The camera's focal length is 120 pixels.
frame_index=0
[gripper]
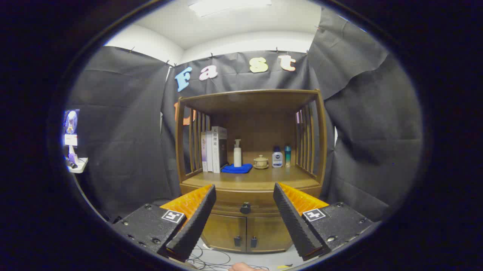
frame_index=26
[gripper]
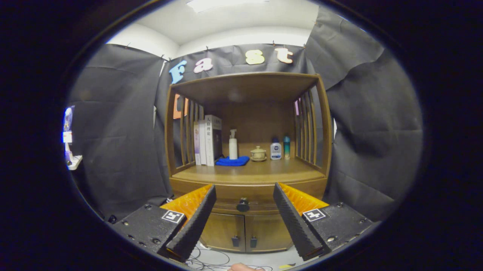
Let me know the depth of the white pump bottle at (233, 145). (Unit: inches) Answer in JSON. {"value_in": 25.0}
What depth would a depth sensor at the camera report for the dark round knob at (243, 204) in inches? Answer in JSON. {"value_in": 10.9}
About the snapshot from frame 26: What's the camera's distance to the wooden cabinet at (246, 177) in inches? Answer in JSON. {"value_in": 15.4}
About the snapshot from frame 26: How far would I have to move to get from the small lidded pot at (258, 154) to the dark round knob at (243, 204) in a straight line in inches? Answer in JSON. {"value_in": 13.4}
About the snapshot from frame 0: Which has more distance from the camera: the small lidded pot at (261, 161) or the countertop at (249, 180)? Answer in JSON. {"value": "small lidded pot"}
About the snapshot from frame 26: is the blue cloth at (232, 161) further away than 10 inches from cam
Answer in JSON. {"value": true}
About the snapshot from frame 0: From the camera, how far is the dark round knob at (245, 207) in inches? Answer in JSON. {"value_in": 12.5}
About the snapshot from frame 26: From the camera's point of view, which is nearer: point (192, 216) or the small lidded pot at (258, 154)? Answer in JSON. {"value": "point (192, 216)"}
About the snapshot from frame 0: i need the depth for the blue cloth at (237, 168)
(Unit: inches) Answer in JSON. {"value_in": 23.0}
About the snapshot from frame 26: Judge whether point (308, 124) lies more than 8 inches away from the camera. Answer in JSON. {"value": true}
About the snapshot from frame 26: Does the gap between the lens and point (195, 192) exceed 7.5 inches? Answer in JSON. {"value": false}
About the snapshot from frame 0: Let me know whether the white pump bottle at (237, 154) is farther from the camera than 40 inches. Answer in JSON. {"value": false}
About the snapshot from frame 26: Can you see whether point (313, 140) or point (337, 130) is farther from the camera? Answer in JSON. {"value": "point (337, 130)"}
